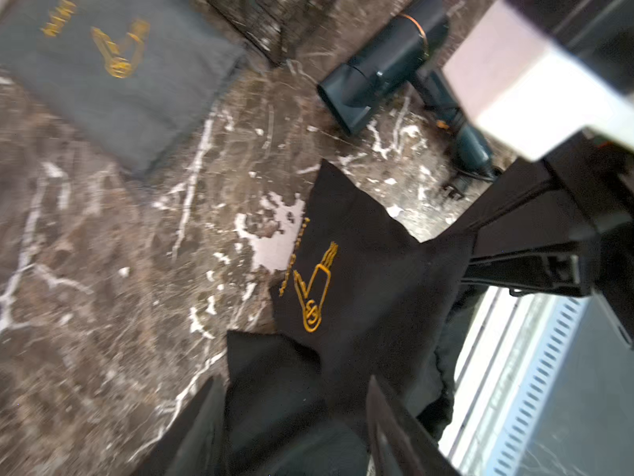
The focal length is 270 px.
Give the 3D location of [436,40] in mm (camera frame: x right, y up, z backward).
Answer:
(137, 215, -322)

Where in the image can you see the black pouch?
(375, 247)

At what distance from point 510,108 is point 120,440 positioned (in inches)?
17.02

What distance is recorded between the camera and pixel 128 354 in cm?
29.6

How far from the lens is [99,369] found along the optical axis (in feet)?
0.952

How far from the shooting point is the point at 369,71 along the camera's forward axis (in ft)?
0.987

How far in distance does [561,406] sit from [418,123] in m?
0.397

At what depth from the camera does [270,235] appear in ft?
1.085

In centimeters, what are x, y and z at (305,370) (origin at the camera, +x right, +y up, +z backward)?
(-1.3, -12.6, -27.1)

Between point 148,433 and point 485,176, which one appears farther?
point 485,176

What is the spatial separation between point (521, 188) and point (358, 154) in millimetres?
245

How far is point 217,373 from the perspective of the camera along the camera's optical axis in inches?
12.26

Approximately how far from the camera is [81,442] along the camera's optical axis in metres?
0.283

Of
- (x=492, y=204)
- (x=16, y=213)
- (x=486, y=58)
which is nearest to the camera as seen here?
(x=486, y=58)

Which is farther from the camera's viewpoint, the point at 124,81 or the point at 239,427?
the point at 124,81

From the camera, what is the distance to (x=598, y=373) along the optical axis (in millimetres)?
391

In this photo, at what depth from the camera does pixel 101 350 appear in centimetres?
29.1

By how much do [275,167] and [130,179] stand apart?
178 mm
